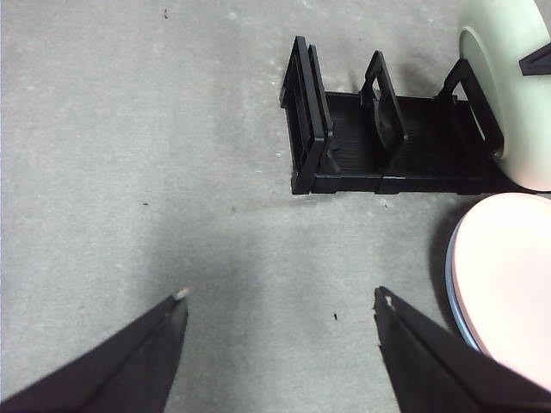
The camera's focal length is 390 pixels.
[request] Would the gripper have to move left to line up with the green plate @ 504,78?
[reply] No
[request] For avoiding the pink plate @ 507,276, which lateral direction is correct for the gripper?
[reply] left
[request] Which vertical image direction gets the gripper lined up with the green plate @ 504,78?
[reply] up
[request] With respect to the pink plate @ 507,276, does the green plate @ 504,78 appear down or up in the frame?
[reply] up
